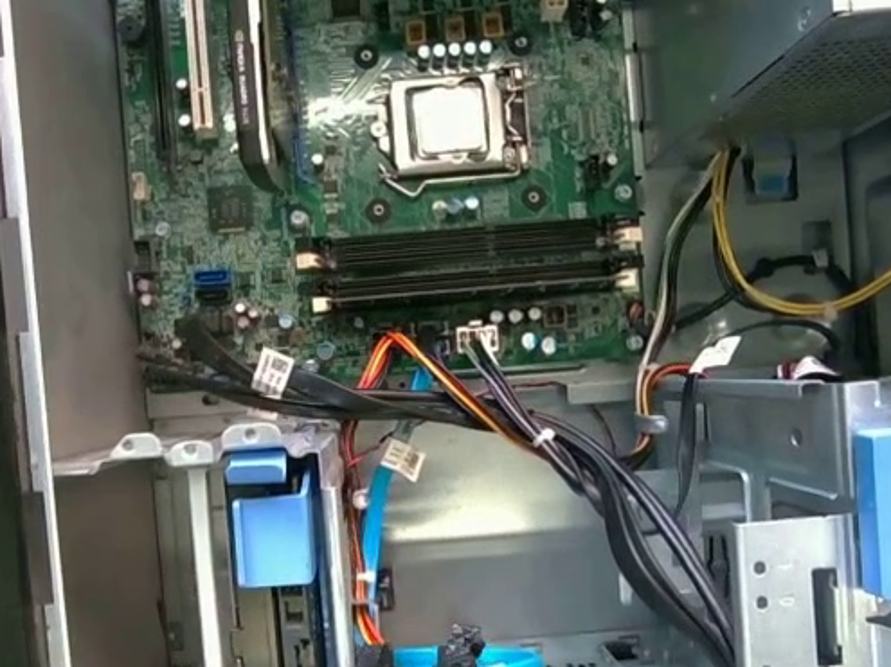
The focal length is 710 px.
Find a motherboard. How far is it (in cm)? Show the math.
Position in the image: (380, 142)
Edge pixels: (128, 167), (634, 167)
Apparent size = 634 - 128 = 506 px
Physical size ≈ 24.5 cm
Distance from the camera = focal length × physical size / apparent size = 710 × 24.5 / 506 = 34.4 cm
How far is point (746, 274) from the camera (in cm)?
35.2
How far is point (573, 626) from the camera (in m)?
0.364
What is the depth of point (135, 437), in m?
0.204
